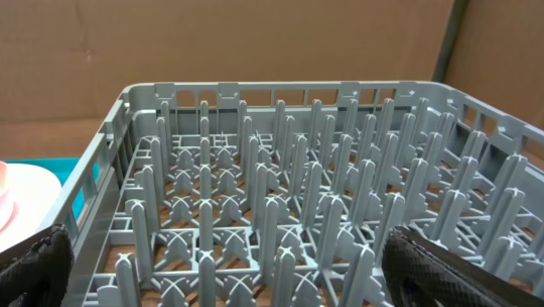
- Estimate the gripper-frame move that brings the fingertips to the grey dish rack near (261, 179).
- right by 0.032 m, down by 0.099 m, forward by 0.180 m
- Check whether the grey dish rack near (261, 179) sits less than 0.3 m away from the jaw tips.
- yes
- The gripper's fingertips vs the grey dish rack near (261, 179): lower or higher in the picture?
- lower
